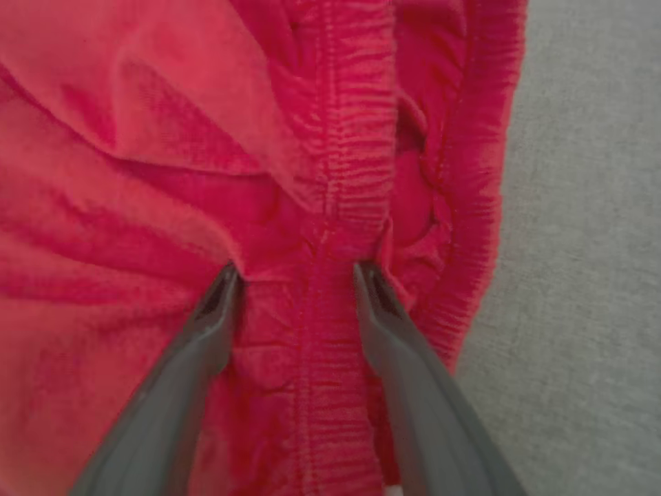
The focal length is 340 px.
point <569, 170> distance from lens:
0.133m
point <578, 316> z distance from camera:
0.113m
d(point <594, 427>, point <578, 316>):
0.033m
spatial distance point <596, 295> to point <507, 405>:
0.047m
point <569, 170> to point <110, 153> straight line:
0.167m
